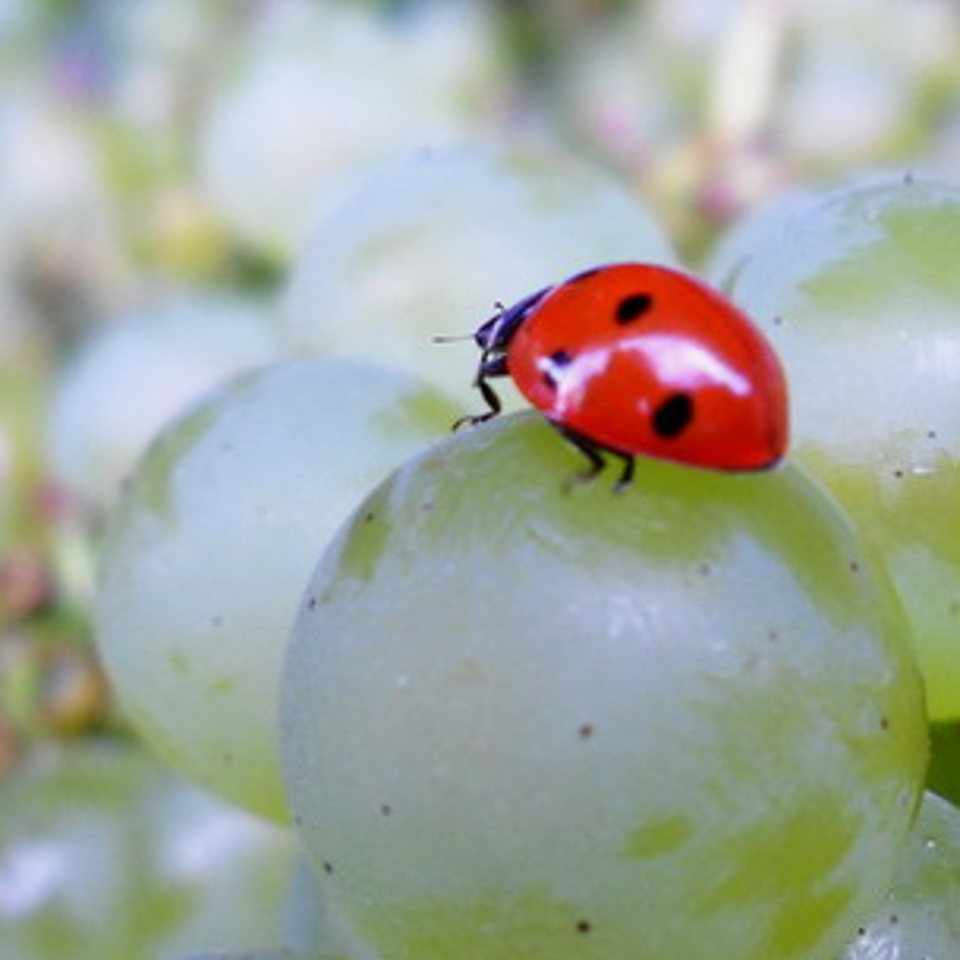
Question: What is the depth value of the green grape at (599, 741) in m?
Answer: 0.055 meters

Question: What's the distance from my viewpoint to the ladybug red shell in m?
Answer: 0.061 meters

